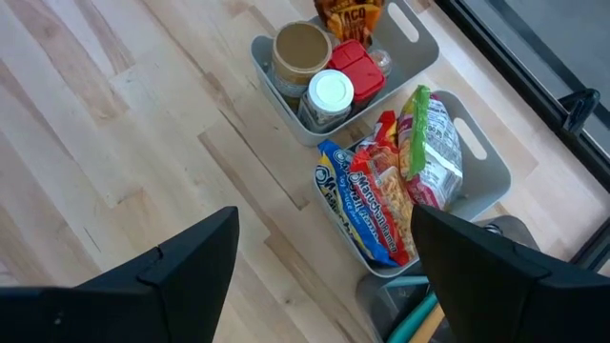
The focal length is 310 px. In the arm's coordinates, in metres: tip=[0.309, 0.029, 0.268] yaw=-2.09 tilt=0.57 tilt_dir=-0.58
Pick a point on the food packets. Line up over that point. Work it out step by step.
Food packets: at (371, 206)
Where the gripper would land: (303, 231)
Gap right in the picture ≈ 0.061 m
Gap up in the picture ≈ 0.022 m
Picture right, in the arm's axes = (cos(yaw), sin(yaw)) = (cos(-2.09), sin(-2.09)) = (-0.496, -0.868)
Picture up, in the arm's axes = (-sin(yaw), cos(yaw)) = (0.868, -0.496)
Move = gap right × picture right + gap up × picture up = 0.061 × (-0.496, -0.868) + 0.022 × (0.868, -0.496) = (-0.011, -0.064) m
Target = tip + move = (0.309, 0.029) + (-0.011, -0.064) = (0.298, -0.035) m
Distance to move = √((-0.011)² + (-0.064)²) = 0.065 m
Lined up before moving (within 0.02 m)? 0.065 ≥ 0.02, so no
